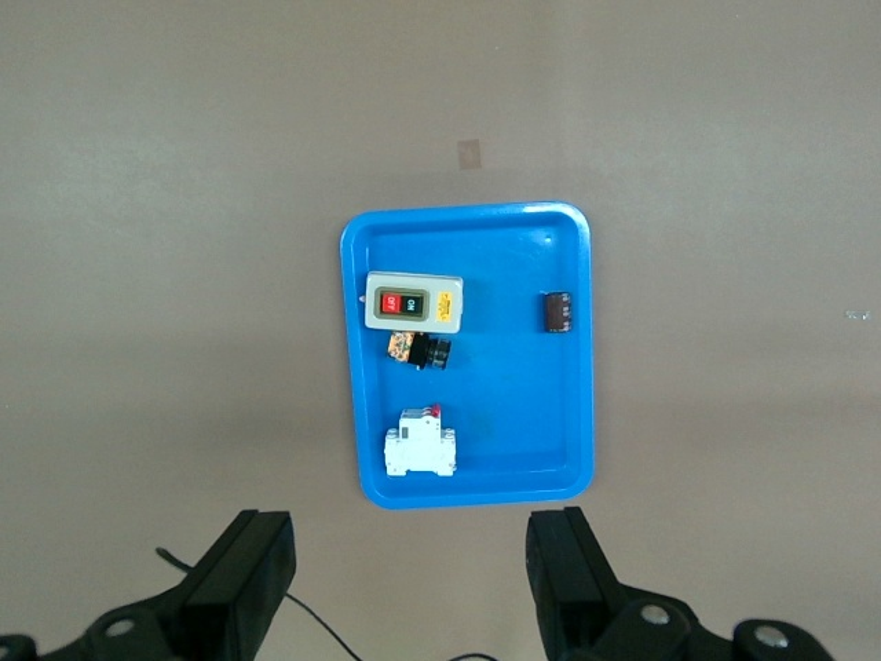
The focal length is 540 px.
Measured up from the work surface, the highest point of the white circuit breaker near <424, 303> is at 5.5cm.
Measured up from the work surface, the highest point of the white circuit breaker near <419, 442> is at 4.0cm.
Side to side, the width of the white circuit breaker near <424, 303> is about 5.8cm.
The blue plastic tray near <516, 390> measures 26.2cm across.
